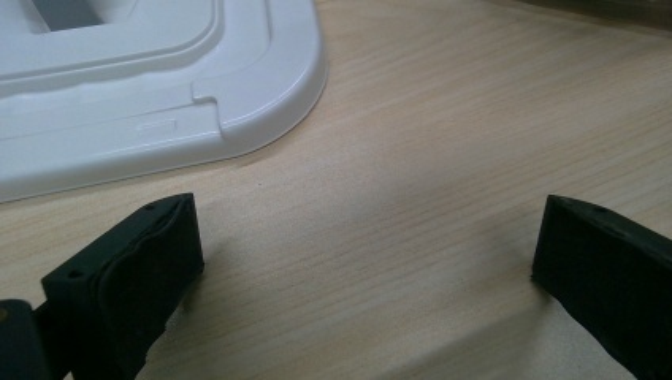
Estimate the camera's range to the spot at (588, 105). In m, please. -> ~0.123 meters
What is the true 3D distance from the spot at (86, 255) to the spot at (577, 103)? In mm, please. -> ~153 millimeters
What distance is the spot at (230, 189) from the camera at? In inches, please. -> ~4.3 inches
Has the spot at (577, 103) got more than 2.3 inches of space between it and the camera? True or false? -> True
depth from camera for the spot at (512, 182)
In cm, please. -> ~11.0 centimeters
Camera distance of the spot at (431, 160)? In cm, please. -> ~11.4 centimeters
